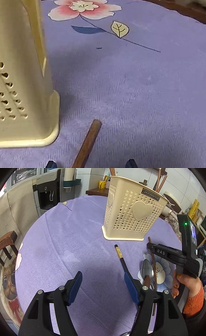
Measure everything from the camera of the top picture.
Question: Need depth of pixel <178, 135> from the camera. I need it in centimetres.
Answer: 14

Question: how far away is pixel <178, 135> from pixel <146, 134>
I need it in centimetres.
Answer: 3

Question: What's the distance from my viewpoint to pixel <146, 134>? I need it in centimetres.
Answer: 14

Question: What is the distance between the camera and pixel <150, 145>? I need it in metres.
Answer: 0.13

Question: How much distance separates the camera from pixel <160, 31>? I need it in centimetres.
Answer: 28

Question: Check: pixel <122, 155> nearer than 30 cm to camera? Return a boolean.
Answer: True

